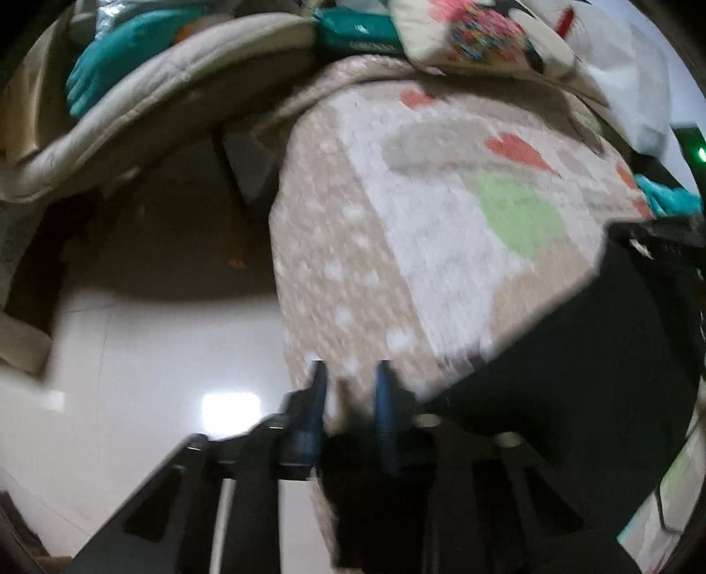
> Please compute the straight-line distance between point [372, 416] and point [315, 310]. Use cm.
7.4 centimetres.
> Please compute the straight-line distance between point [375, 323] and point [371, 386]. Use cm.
3.3 centimetres.
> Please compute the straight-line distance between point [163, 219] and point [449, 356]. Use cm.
80.4 centimetres.
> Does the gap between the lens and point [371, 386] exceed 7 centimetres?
Yes.
